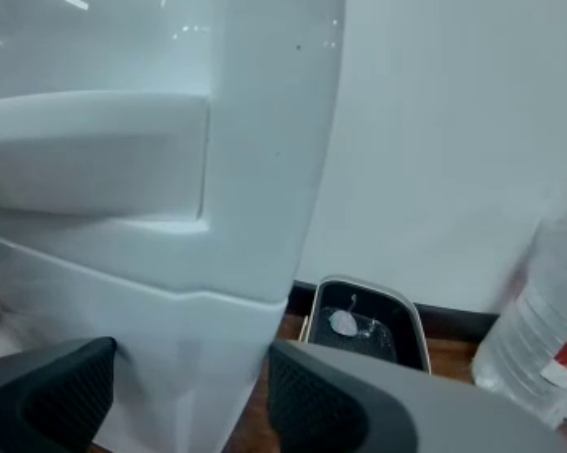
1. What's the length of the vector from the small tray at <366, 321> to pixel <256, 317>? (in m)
0.413 meters
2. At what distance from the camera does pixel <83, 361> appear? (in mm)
54 millimeters
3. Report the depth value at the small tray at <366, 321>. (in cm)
42.8 centimeters
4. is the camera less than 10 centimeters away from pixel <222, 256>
yes
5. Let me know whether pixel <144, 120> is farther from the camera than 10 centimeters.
no
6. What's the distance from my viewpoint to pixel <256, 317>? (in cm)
7.0 centimeters
